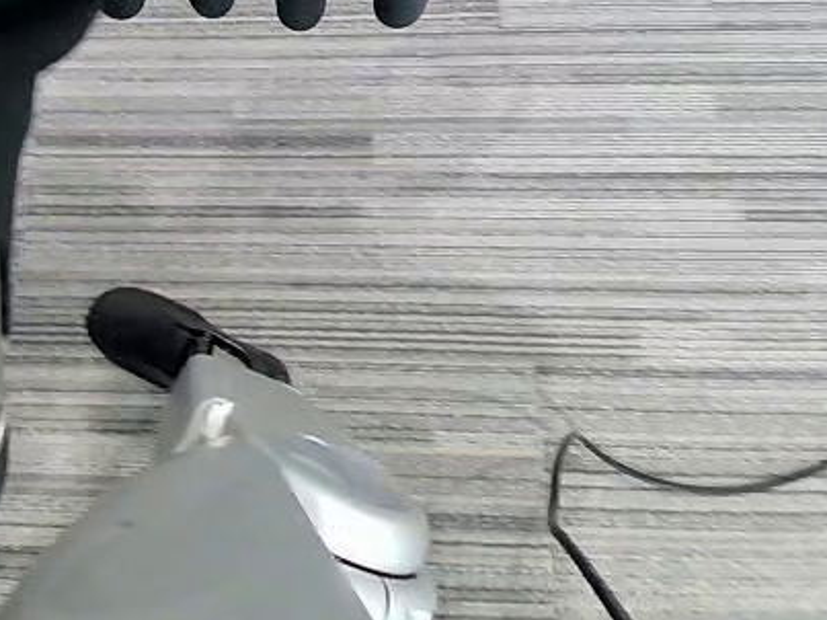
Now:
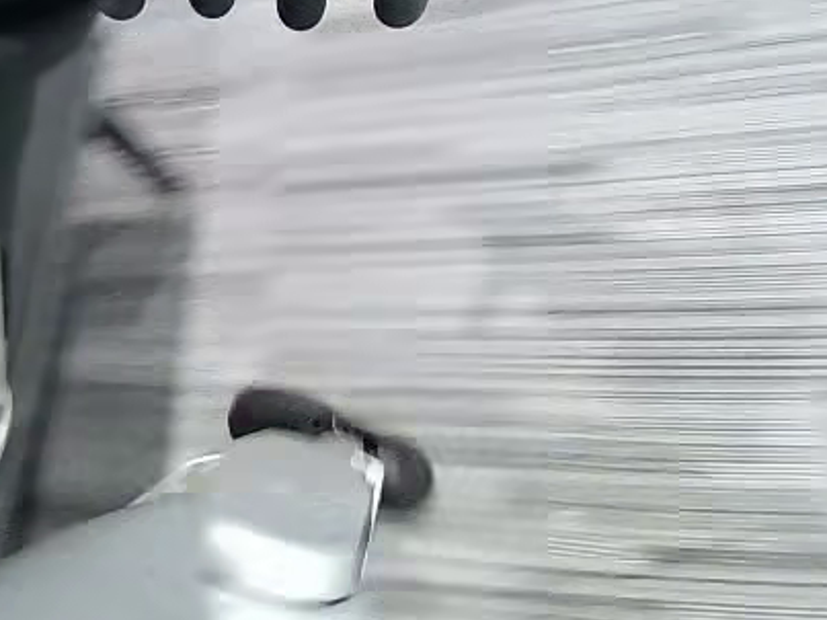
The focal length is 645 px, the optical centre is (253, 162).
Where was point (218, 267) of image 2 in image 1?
out of view
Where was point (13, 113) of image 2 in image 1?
on the gripper
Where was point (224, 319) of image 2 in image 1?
out of view
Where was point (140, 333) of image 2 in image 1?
out of view
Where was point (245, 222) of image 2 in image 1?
out of view
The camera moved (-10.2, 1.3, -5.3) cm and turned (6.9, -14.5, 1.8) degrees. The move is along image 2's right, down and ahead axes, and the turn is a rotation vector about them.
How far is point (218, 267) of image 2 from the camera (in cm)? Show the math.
In image 1: out of view, so can't triangulate
Estimated depth ≈ 71.1 cm
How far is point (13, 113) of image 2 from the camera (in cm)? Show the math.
In image 1: it moves with the camera, so can't triangulate
Estimated depth ≈ 7.6 cm
